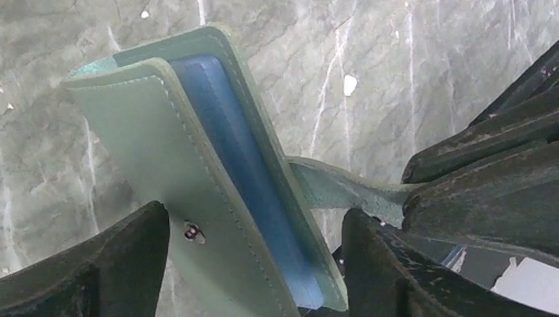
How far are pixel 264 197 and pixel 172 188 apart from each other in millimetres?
28

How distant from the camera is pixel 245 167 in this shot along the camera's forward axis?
130 millimetres

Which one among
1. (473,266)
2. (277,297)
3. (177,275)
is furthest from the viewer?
(473,266)

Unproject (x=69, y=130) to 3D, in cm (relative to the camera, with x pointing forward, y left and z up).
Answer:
(16.9, 7.6, 1.0)

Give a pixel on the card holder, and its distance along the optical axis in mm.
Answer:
[182, 154], 124 mm

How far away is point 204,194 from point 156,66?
0.04 metres

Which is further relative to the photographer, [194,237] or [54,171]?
[54,171]

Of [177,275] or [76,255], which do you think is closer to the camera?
[76,255]

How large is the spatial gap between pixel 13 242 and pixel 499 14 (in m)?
0.30

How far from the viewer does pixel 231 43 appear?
0.399ft

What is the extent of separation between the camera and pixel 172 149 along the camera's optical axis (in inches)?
4.96

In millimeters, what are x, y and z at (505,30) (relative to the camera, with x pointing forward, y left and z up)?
(315, -150, 85)

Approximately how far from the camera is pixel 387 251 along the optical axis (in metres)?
0.10

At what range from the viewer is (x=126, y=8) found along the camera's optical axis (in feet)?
0.57

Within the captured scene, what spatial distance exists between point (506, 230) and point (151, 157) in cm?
9.5

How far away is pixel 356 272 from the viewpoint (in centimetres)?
12.0

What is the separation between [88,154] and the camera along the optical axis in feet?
0.57

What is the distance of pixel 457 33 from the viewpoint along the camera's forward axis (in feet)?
0.94
